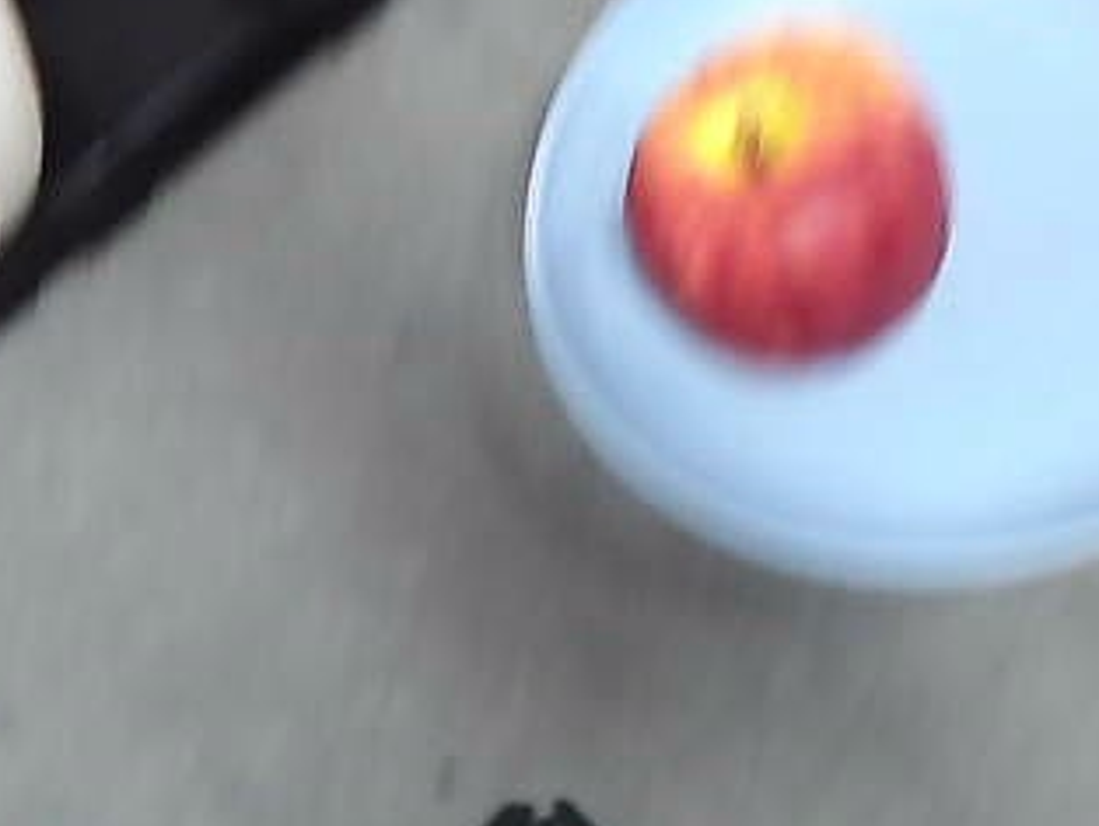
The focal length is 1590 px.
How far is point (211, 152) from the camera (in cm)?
47.0
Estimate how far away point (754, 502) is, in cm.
38.4
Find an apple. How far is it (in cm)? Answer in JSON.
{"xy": [785, 183], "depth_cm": 38.2}
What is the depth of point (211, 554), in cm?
42.2
